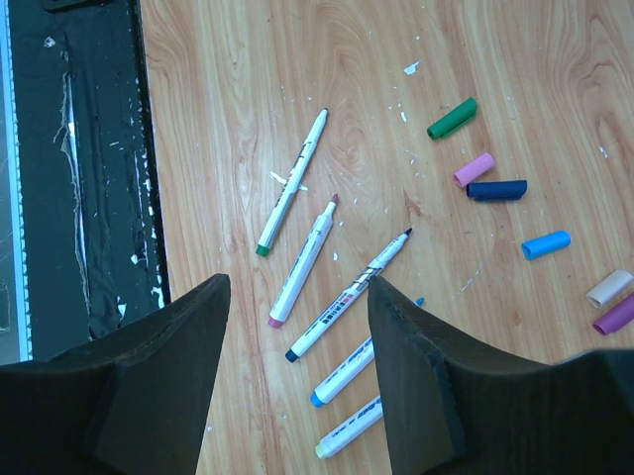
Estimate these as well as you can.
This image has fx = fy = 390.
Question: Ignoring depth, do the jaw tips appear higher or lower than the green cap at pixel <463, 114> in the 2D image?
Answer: lower

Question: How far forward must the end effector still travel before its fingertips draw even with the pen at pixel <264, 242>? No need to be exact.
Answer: 11 centimetres

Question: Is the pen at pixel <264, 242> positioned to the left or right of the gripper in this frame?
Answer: left

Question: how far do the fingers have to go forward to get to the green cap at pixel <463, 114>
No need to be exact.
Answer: 18 centimetres

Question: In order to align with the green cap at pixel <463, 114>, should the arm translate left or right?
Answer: right

